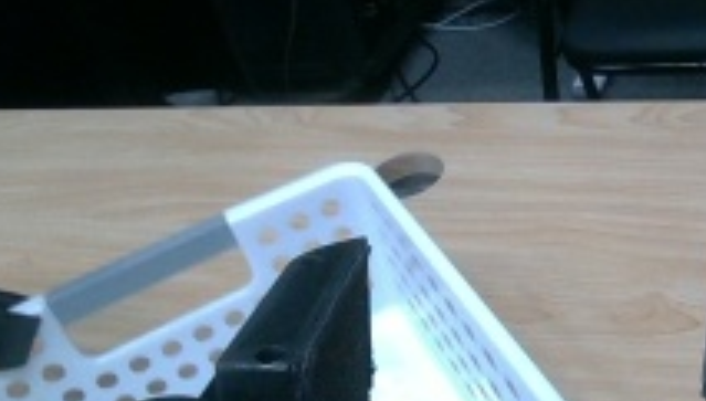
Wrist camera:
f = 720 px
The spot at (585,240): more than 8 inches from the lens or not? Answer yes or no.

yes

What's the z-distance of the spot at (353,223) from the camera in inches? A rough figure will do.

13 inches

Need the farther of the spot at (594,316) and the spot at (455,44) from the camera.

the spot at (455,44)

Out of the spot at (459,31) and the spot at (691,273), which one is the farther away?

the spot at (459,31)

